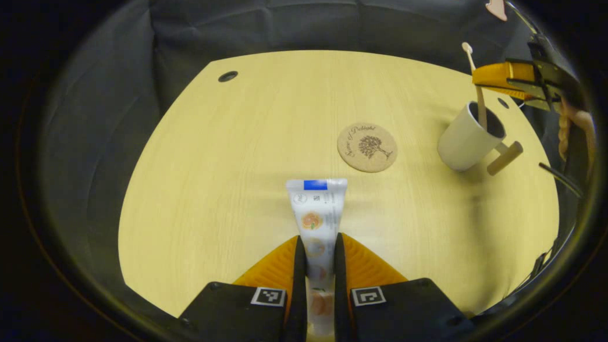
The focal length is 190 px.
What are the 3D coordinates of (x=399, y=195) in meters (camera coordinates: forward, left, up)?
(0.241, -0.136, -0.041)

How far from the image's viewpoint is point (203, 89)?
41.3cm

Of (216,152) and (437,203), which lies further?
(216,152)

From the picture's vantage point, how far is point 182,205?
0.826ft

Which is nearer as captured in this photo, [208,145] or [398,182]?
[398,182]

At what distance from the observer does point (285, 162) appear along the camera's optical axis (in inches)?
11.08

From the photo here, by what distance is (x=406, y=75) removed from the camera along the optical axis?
396 mm

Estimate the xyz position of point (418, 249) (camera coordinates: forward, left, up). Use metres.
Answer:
(0.197, -0.150, -0.124)

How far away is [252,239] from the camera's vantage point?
0.23m

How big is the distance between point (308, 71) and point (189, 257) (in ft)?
1.68

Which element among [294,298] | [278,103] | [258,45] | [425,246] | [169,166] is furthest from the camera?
[258,45]

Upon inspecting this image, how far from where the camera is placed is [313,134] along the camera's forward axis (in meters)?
0.31

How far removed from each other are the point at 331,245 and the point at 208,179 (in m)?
0.23

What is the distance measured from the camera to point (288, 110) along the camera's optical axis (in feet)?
1.12

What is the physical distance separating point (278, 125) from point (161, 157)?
0.851 ft

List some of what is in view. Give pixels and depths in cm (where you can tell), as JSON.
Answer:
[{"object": "round cork coaster", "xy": [367, 147], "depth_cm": 28.2}, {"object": "white cup", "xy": [462, 139], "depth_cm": 19.9}, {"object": "white toothpaste tube", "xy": [316, 212], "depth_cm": 12.5}, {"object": "wooden desktop", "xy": [226, 180], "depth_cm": 27.2}, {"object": "toothbrush", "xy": [480, 100]}]

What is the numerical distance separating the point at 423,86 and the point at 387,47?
0.30 metres

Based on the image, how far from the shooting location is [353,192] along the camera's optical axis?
0.25 metres
